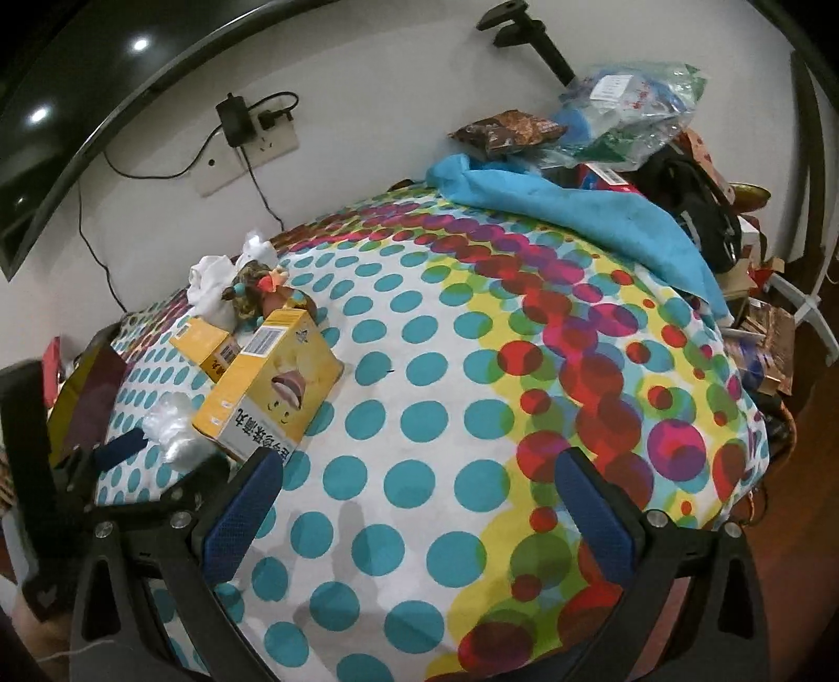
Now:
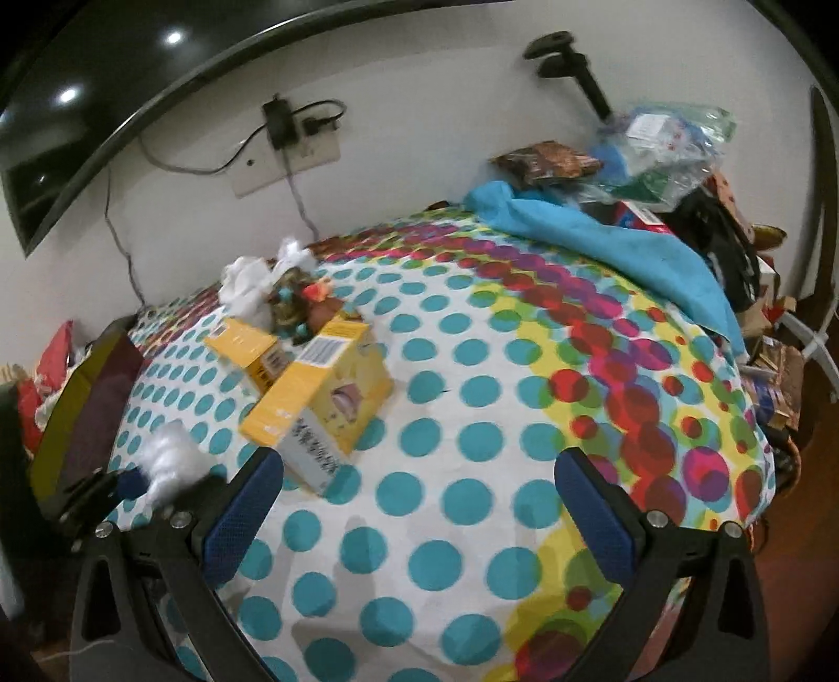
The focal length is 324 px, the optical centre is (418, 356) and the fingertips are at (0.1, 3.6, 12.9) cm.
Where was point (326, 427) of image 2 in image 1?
[269, 415]
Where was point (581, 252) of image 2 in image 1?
[541, 219]
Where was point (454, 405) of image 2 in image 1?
[399, 385]
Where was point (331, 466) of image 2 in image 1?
[281, 453]
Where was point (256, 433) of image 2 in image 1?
[204, 425]
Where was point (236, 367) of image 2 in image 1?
[194, 364]
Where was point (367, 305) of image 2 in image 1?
[324, 291]
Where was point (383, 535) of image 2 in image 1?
[329, 519]
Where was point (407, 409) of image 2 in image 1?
[354, 392]
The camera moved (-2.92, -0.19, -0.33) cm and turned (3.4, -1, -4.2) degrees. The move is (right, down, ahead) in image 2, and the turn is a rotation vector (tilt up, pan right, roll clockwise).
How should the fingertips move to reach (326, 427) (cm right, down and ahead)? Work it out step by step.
Match in image 1: (269, 415)
Lens distortion: too large to triangulate
Depth by eye: about 15.3 cm
Right of the camera: about -4.6 cm
Down from the camera: about 3.5 cm
Offset = (right, down, depth) - fingertips = (-4.6, 3.5, 15.3) - (0.1, 3.6, 12.9) = (-4.7, -0.1, 2.4) cm
If I closed now, would that point be between the fingertips? no
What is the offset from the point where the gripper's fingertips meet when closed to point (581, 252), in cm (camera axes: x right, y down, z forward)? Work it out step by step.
Match in image 1: (541, 219)
Lens distortion: too large to triangulate
Depth by eye: about 25.8 cm
Right of the camera: about 14.9 cm
Down from the camera: about -9.5 cm
Offset = (right, down, depth) - fingertips = (14.9, -9.5, 25.8) - (0.1, 3.6, 12.9) = (14.8, -13.1, 12.9) cm
If I closed now, would that point be between the fingertips? no
